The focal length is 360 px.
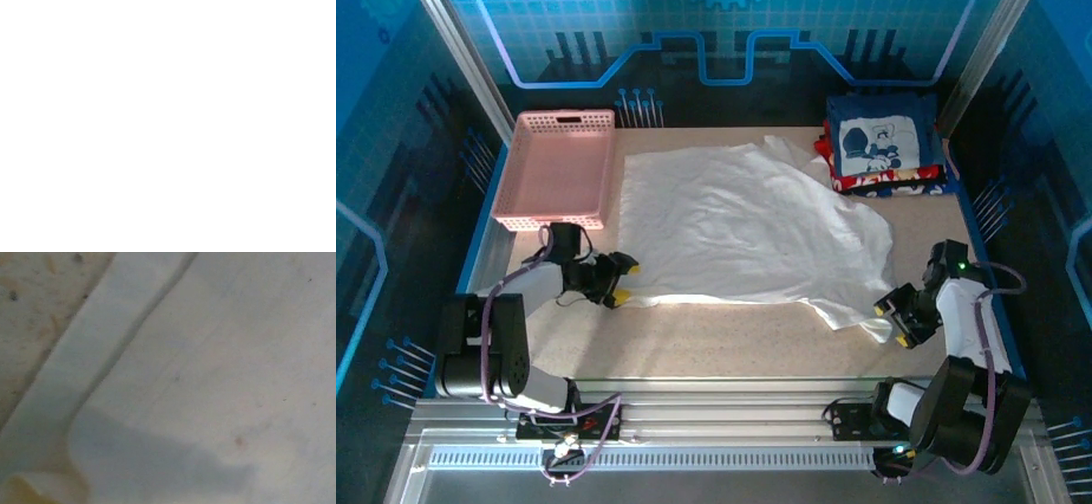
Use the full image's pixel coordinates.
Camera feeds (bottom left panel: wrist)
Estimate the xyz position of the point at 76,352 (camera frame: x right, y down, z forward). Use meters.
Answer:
(-0.020, -0.005, 0.083)

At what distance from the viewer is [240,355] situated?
116mm

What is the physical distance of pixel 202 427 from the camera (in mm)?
126

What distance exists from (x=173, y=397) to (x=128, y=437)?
1.8 cm

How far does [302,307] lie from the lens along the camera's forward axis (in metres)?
0.12

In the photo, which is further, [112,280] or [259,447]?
[259,447]

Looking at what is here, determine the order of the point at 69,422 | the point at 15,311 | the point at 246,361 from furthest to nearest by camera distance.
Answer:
the point at 246,361, the point at 69,422, the point at 15,311

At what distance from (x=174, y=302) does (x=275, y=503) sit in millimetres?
174

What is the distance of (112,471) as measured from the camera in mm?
110

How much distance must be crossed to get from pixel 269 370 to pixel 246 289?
40 mm

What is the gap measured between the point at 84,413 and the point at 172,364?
27mm

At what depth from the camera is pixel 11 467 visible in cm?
9.0

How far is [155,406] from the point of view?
0.349ft

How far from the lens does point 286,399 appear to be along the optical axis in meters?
0.15

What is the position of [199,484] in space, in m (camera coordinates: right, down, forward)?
(0.013, 0.044, 0.145)

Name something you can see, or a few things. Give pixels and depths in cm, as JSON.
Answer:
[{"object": "white cloth", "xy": [282, 363], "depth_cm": 13.3}]

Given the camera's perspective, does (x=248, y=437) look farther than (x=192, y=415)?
Yes

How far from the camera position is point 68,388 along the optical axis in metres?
0.09
